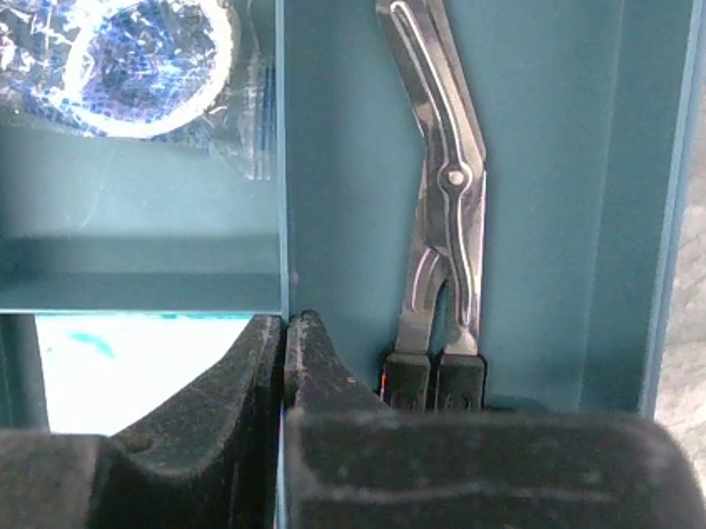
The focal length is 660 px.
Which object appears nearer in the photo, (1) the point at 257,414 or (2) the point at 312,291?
(1) the point at 257,414

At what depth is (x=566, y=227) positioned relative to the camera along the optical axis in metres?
0.156

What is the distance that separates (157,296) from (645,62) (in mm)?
115

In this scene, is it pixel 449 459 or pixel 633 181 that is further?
pixel 633 181

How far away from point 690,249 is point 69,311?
203 millimetres

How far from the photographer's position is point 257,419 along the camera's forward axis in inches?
3.40

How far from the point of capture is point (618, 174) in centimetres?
14.8

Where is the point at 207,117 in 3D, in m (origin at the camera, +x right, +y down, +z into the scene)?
(-0.030, -0.030, 0.134)

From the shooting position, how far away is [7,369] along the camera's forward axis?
0.158m

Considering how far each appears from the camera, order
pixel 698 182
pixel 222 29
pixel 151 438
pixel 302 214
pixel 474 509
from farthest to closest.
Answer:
pixel 698 182 → pixel 302 214 → pixel 222 29 → pixel 151 438 → pixel 474 509

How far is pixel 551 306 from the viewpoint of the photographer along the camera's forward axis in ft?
0.538

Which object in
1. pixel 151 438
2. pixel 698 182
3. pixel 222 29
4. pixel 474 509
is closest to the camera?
pixel 474 509

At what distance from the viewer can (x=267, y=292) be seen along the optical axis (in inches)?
5.86

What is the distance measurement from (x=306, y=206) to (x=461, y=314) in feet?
0.154

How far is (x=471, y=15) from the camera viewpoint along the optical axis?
14.2cm

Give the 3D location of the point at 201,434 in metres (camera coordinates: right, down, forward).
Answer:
(-0.018, 0.020, 0.078)

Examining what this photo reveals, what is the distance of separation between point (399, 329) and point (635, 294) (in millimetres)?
54

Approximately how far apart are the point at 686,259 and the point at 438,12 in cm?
14.6

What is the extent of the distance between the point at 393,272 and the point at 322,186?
0.027 m

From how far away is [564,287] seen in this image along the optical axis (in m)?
0.162

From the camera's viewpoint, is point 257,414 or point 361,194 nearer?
point 257,414

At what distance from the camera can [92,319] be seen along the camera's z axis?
0.153 metres

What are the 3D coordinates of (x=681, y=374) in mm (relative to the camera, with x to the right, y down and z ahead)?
(117, 39, 241)
